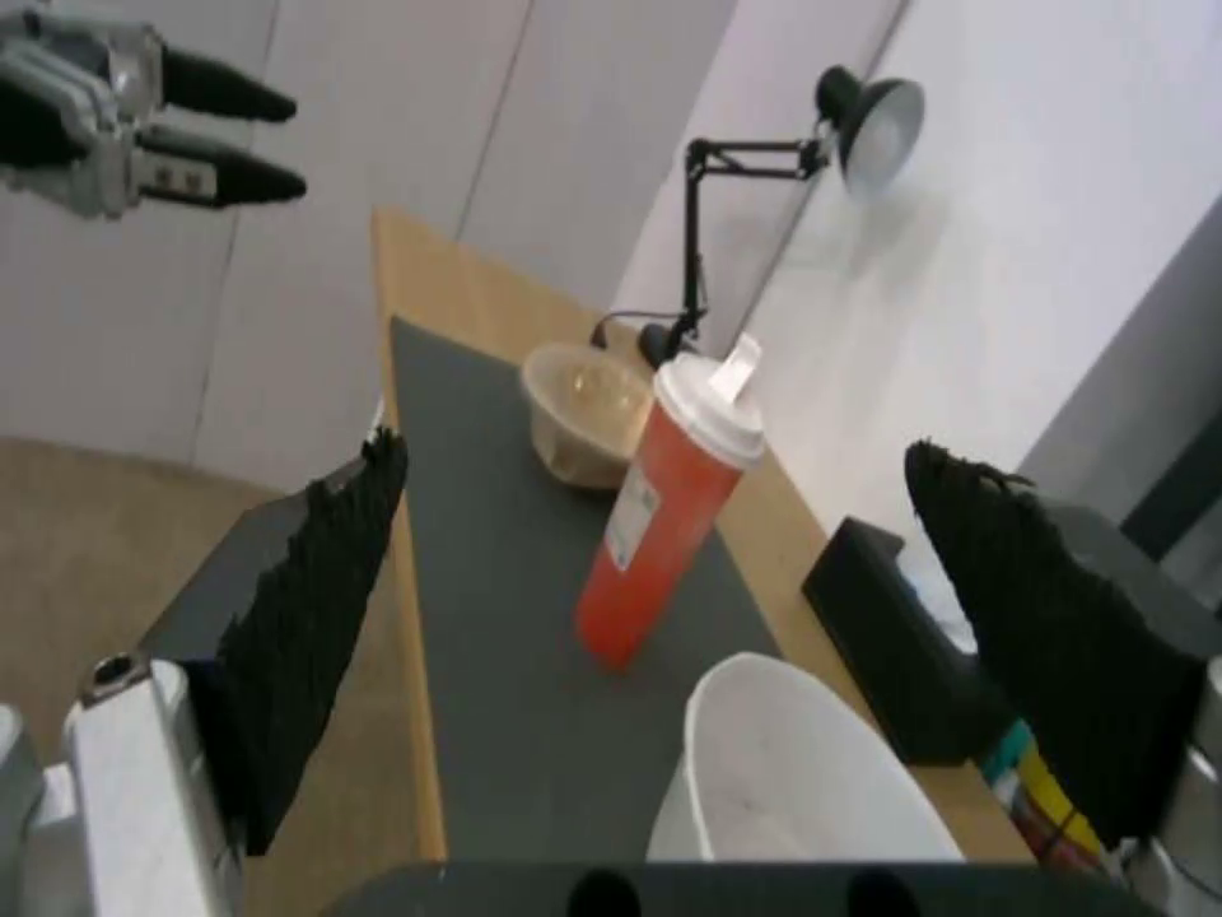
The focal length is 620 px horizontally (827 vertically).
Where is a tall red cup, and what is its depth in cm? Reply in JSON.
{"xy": [702, 437], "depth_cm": 41.9}
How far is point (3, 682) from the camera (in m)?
0.951
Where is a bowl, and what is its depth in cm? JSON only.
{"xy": [592, 403], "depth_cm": 71.2}
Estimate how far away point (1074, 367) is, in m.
0.718
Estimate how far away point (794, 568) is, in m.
0.818
